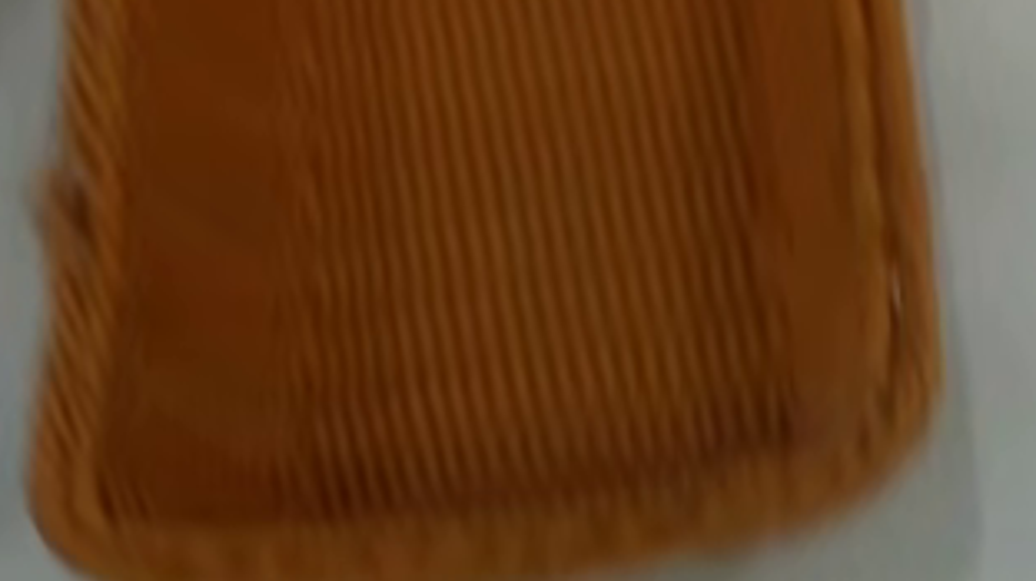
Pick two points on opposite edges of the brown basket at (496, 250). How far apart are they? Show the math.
True size ~ 18.9 cm
Opposite edges: (64, 170), (921, 170)
Size in the image = 921 - 64 = 857 px
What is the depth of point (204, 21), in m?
0.505
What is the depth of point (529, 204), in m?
0.511
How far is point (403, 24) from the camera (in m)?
0.536
